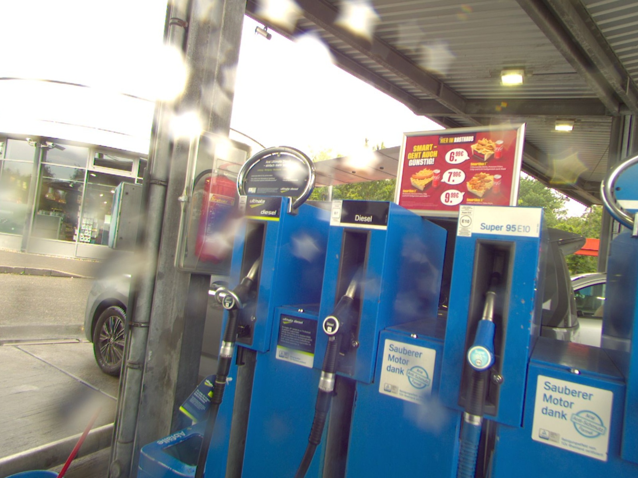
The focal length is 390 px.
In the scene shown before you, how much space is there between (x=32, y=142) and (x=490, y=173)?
15.6 meters

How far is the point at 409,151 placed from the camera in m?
1.35

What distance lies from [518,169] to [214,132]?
141 centimetres

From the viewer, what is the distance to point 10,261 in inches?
396

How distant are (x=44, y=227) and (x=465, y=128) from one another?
52.1 ft

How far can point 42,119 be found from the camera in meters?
13.0

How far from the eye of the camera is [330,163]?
14.1 m

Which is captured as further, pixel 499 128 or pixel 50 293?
pixel 50 293

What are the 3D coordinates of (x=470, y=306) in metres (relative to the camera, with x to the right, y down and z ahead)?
(0.88, 0.38, 2.26)

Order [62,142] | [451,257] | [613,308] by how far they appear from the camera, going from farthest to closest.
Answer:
[62,142] → [451,257] → [613,308]

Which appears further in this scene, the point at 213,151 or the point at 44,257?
the point at 44,257

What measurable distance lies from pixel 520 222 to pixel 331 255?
71 cm

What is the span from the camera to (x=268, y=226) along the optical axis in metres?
1.37

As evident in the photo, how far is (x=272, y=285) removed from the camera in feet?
9.77

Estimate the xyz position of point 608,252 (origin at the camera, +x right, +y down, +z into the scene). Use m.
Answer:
(1.00, 0.04, 1.32)

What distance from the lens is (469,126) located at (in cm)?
138

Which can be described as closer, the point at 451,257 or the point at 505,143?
the point at 505,143

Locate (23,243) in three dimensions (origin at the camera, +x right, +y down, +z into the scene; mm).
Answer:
(-9526, 151, 13080)

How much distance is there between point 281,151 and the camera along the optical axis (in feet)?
4.75

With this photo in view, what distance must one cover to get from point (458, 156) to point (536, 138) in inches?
10.7

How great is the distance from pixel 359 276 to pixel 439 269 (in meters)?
0.45

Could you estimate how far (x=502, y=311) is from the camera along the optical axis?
217 centimetres

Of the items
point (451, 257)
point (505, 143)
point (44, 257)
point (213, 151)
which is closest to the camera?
point (505, 143)
